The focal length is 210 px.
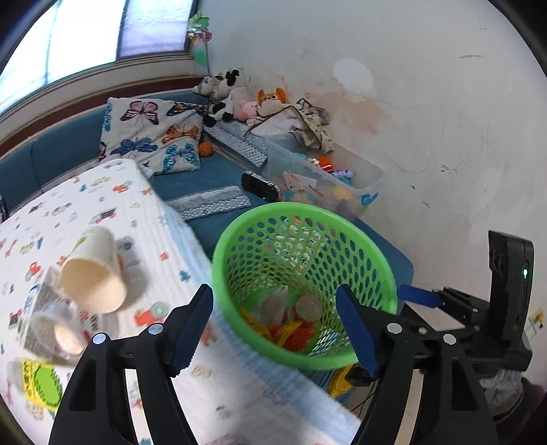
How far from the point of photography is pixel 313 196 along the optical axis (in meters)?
0.725

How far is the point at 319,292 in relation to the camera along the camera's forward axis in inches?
17.95

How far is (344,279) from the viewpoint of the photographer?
1.282ft

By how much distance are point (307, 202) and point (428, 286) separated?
69.6 centimetres

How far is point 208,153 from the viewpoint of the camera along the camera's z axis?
110.2cm

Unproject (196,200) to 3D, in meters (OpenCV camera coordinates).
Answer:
(-0.313, -0.133, 0.814)

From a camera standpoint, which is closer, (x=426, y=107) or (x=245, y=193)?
(x=426, y=107)

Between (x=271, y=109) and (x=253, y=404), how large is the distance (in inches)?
42.67

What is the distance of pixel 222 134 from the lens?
41.92 inches

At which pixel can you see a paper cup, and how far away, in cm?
(94, 274), 15.2 cm

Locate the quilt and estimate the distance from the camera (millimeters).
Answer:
(154, 212), 303 millimeters

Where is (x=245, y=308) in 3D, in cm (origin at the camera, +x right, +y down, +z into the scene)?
(-6.1, 16.9, 44.6)

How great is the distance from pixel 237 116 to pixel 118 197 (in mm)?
920

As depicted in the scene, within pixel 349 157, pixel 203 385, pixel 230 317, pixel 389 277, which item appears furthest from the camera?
pixel 349 157

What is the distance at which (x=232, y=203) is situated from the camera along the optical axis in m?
0.817

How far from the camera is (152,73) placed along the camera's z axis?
118.3cm

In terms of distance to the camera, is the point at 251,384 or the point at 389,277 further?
the point at 389,277

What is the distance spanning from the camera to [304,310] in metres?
0.369

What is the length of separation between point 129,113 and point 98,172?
680mm
